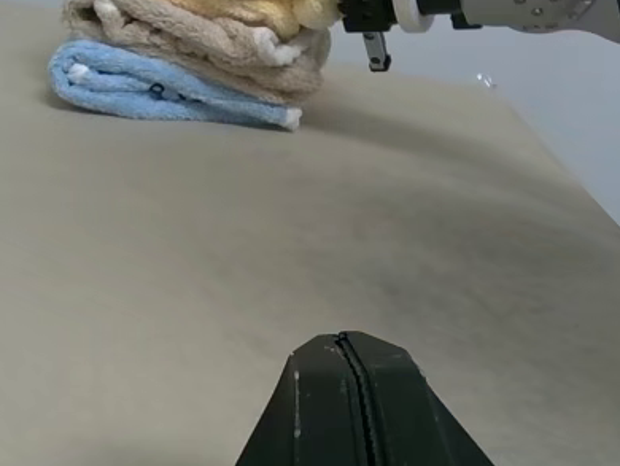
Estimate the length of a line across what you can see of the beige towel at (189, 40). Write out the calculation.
Real size: about 16.1 cm
Opposite edges: (64, 11), (320, 71)
Apparent size = sqrt((320 - 64)^2 + (71 - 11)^2) = 263 px
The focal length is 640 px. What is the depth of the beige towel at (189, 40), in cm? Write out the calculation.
Depth = focal length * real size / apparent size = 640 * 16.1 / 263 = 39.2 cm
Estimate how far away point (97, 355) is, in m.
0.201
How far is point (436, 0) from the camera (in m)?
0.337
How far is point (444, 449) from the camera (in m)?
0.068
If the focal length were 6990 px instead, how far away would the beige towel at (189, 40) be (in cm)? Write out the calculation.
Depth = focal length * real size / apparent size = 6990 * 16.1 / 263 = 427.9 cm
